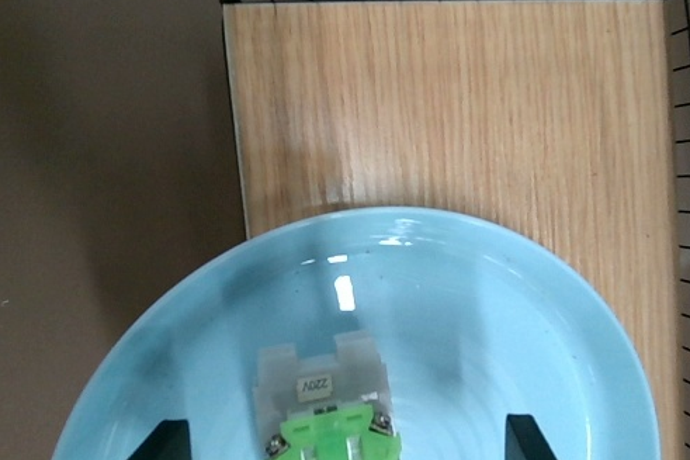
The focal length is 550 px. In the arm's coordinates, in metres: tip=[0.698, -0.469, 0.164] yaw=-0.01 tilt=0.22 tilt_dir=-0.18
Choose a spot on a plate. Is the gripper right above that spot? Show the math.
Plate: at (488, 329)
Where the gripper would land: (351, 430)
Error right in the picture ≈ 0.046 m
Error up in the picture ≈ 0.026 m
Picture right, in the arm's axes = (cos(yaw), sin(yaw)) = (cos(-0.01), sin(-0.01)) = (1.000, -0.010)
Picture up, in the arm's axes = (-sin(yaw), cos(yaw)) = (0.010, 1.000)
Move = error right · picture right + error up · picture up = 0.046 · (1.000, -0.010) + 0.026 · (0.010, 1.000) = (0.046, 0.026) m
New position = tip + move = (0.698, -0.469) + (0.046, 0.026) = (0.744, -0.443) m
Length of the move = √(0.046² + 0.026²) = 0.053 m
Lined up (within 0.02 m)? 0.053 ≥ 0.02, so no
